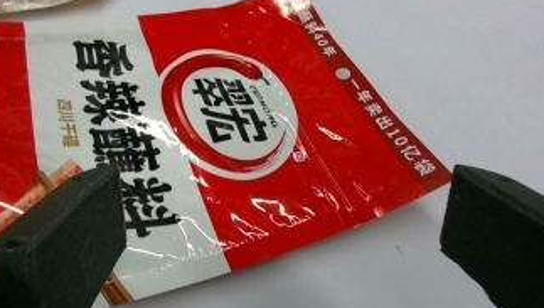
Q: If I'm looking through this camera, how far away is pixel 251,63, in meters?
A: It's roughly 0.200 m from the lens.
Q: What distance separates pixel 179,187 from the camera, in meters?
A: 0.149 m from the camera.
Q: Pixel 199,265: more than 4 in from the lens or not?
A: yes
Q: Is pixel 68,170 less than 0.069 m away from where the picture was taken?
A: no
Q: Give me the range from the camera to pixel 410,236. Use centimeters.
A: 16.4 cm.
